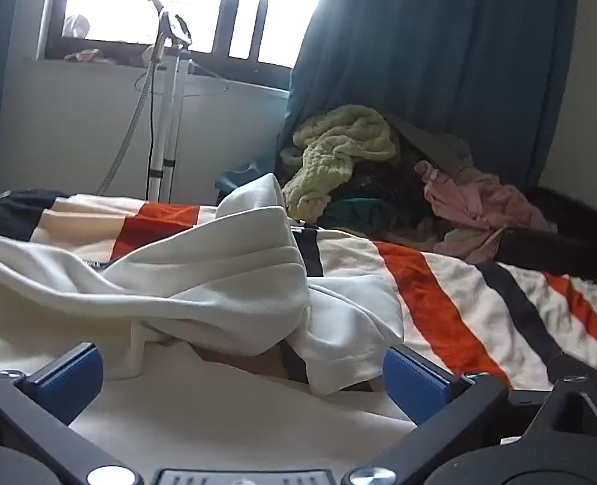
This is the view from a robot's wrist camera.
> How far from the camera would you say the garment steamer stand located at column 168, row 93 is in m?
approx. 1.57 m
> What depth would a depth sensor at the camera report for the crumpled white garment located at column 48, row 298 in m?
approx. 0.31 m
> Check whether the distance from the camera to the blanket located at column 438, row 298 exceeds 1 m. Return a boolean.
false
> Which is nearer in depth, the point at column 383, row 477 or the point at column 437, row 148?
the point at column 383, row 477
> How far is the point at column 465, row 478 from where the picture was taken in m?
approx. 0.06 m
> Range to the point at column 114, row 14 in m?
approx. 1.63 m
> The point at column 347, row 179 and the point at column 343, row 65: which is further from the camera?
the point at column 343, row 65
